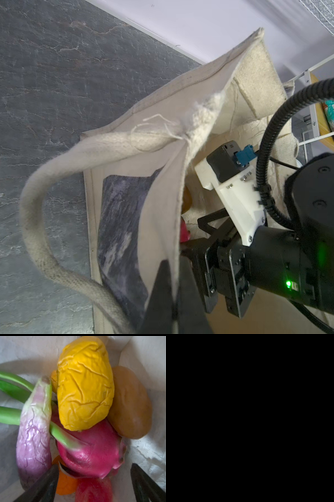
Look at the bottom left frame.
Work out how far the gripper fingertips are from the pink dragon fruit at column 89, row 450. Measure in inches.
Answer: Approx. 0.7 inches
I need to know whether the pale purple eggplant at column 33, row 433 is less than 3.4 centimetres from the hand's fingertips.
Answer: No
